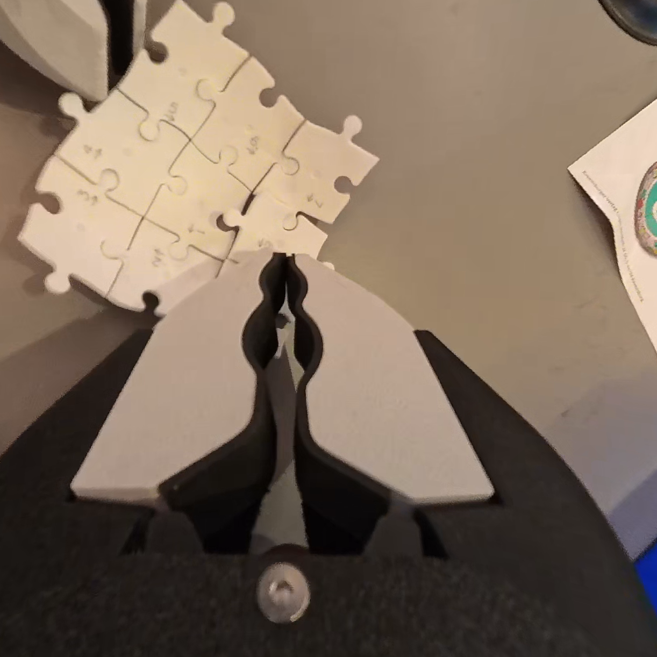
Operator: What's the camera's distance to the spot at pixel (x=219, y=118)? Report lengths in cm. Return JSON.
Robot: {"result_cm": 12.6}
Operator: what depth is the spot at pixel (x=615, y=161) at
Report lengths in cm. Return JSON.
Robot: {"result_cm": 20.2}
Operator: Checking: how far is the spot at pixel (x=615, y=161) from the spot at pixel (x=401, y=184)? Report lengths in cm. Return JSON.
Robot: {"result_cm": 11.0}
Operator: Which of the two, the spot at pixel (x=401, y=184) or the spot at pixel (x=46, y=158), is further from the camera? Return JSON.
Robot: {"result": "spot at pixel (x=401, y=184)"}
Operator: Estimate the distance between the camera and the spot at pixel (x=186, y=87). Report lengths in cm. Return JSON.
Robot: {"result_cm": 12.0}
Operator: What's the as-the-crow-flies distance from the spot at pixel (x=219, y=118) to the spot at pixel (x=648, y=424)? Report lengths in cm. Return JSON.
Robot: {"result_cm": 23.1}
